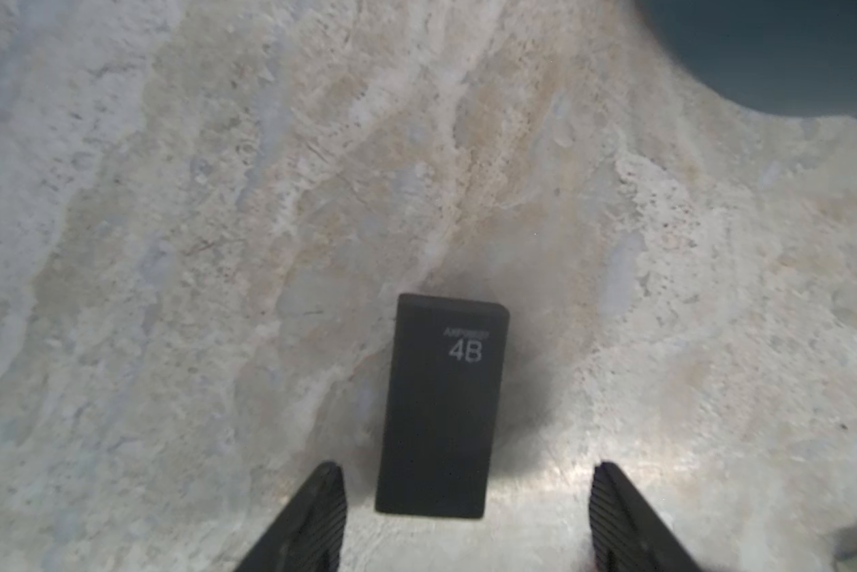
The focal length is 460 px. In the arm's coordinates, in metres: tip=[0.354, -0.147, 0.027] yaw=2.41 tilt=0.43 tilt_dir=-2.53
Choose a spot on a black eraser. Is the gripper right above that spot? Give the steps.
Black eraser: pixel (440, 407)
Where the gripper would land: (468, 463)
Error right in the picture: about -0.006 m
Error up in the picture: about 0.012 m
Picture right, in the arm's axes = (cos(yaw), sin(yaw)) = (cos(2.41), sin(2.41)) = (-0.744, 0.668)
Picture up, in the arm's axes = (-sin(yaw), cos(yaw)) = (-0.668, -0.744)
Move = error right * picture right + error up * picture up = -0.006 * (-0.744, 0.668) + 0.012 * (-0.668, -0.744) = (-0.004, -0.013) m
New position = tip + move = (0.354, -0.147) + (-0.004, -0.013) = (0.350, -0.160) m
Distance to move = sqrt((-0.004)^2 + (-0.013)^2) = 0.014 m
Lined up (within 0.02 m)? 0.014 < 0.02, so yes
